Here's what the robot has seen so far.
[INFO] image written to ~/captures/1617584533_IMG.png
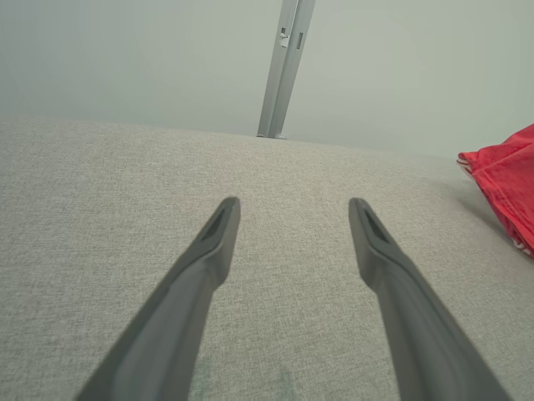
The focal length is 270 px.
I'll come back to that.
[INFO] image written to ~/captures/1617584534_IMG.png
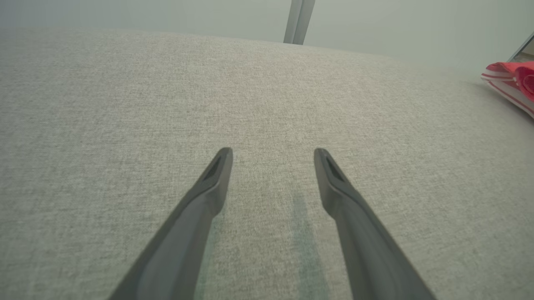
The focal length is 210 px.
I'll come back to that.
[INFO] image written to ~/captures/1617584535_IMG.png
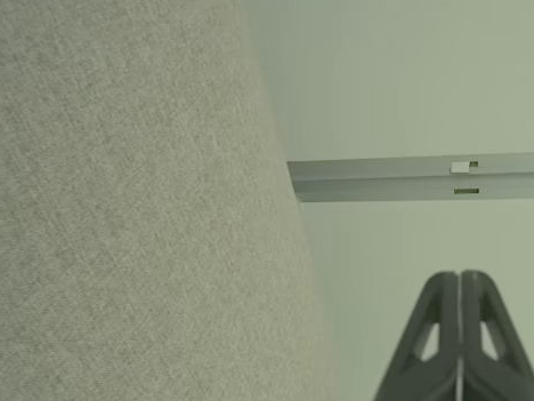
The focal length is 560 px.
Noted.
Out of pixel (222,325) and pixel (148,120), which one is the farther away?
Pixel (222,325).
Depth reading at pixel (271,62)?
Approx. 27.7 inches.
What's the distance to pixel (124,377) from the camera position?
Approx. 9.4 inches.
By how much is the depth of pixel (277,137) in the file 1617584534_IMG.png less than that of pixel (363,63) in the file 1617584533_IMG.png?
19.3 inches.
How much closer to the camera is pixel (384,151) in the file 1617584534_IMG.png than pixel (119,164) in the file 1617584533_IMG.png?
4.2 inches.
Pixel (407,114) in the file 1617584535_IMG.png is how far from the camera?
Approx. 26.2 inches.
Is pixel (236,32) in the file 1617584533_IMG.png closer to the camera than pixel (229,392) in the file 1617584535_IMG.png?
No.
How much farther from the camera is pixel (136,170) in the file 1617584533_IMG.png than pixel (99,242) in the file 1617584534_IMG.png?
7.1 inches.
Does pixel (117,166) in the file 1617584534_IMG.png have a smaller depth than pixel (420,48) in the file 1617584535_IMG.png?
Yes.
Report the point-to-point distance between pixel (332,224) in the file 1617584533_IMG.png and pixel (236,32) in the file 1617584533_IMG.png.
Approx. 19.0 inches.
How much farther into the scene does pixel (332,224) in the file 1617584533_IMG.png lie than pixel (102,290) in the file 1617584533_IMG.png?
Approx. 3.6 inches.
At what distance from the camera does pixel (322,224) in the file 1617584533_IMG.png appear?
Approx. 10.3 inches.
